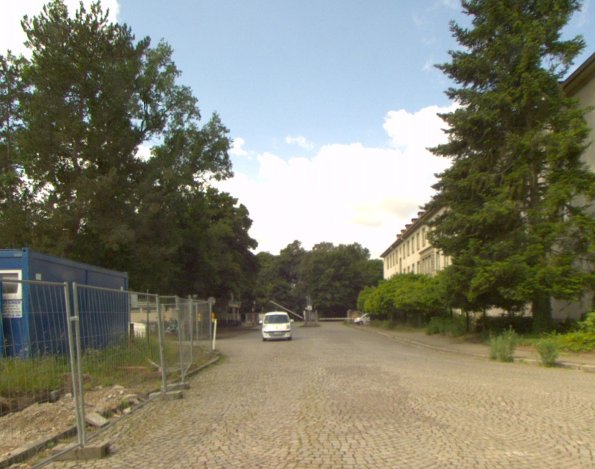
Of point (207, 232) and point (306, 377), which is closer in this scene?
point (306, 377)

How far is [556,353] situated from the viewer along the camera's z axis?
12.9 meters

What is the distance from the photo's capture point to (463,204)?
2185cm

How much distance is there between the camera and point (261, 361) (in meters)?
15.7

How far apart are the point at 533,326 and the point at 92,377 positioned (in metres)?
17.4

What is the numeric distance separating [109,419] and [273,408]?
9.04 ft

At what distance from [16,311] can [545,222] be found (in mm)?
18464

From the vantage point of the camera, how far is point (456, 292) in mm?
19486

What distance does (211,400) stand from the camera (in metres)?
8.71

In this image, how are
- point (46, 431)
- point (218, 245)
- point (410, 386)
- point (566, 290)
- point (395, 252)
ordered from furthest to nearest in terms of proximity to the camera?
point (395, 252), point (218, 245), point (566, 290), point (410, 386), point (46, 431)

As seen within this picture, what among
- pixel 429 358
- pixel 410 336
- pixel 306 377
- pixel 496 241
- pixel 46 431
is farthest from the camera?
pixel 410 336

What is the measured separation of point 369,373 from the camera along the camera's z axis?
1154 centimetres

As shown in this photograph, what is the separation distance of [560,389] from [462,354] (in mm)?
8496

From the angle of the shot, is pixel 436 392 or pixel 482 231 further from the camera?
pixel 482 231

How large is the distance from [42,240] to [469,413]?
29.4m

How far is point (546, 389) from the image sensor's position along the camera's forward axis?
9100mm

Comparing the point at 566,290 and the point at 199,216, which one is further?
the point at 199,216

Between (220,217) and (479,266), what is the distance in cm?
4538

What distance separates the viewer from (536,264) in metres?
17.3

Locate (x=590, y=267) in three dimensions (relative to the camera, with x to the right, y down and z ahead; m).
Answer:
(13.04, 1.59, 20.65)

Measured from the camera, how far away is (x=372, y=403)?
25.5 ft

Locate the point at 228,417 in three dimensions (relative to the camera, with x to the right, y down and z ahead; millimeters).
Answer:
(-1150, 3030, 7173)

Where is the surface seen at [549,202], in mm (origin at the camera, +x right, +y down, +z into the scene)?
(9573, -1078, 18084)
